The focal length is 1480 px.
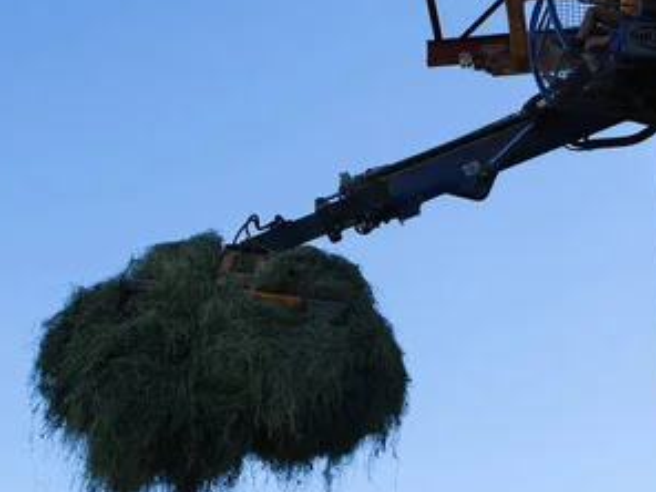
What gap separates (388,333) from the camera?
39.9 ft

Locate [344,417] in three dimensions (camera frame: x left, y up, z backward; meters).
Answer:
(-0.13, -1.36, -11.78)

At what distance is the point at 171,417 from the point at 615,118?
4288mm

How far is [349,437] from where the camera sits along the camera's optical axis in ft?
39.3

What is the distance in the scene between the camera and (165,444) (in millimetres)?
11575

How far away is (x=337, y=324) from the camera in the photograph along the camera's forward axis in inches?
474

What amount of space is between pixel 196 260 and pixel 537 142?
10.1 feet

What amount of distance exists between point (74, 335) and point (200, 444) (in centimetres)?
149

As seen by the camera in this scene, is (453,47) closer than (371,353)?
No

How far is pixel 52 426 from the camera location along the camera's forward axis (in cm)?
1220

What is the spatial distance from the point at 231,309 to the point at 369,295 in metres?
1.28

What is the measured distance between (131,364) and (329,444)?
1.70m

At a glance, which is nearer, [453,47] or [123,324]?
[123,324]

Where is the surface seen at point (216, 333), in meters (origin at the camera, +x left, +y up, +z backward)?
(0.88, -0.69, -11.69)

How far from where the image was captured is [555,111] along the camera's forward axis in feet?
40.4

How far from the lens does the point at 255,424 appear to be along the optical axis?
11.5 m

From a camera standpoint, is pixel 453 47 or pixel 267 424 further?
pixel 453 47

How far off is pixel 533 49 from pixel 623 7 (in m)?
1.29

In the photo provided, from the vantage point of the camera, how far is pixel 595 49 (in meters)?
10.8

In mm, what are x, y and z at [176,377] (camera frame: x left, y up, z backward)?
(1185, -1027, -11606)

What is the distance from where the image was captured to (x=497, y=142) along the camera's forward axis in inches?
515
